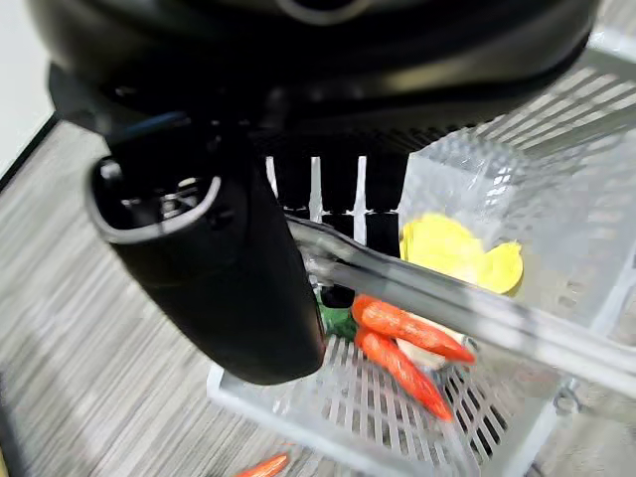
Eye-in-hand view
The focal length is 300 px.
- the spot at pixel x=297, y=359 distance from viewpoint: 8.4 centimeters.
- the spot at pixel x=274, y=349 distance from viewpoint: 7.7 centimeters.
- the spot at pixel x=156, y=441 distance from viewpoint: 72.3 centimeters.
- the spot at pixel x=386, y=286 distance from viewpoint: 11.5 centimeters.
